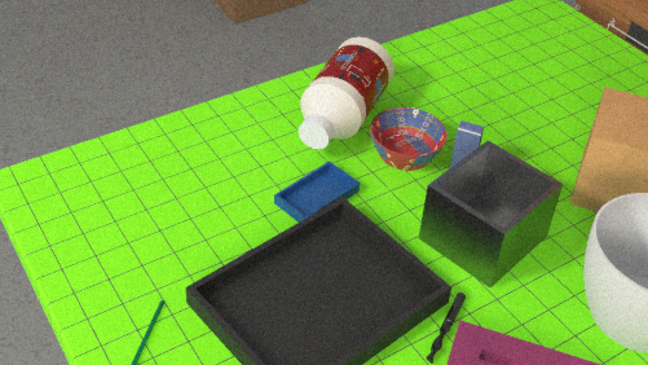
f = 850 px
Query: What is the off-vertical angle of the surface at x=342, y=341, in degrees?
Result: approx. 90°
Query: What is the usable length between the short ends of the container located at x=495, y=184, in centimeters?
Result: approx. 7.2 centimetres
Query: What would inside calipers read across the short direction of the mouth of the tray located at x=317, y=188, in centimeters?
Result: approx. 3.4 centimetres
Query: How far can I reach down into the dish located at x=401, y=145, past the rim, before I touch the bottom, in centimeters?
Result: approx. 2.4 centimetres
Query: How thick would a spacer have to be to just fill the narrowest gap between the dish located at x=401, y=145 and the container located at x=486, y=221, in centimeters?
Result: approx. 4.3 centimetres
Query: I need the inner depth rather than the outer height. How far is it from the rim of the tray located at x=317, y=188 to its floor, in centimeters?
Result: approx. 0.8 centimetres
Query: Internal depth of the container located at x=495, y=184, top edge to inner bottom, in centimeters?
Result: approx. 5.6 centimetres
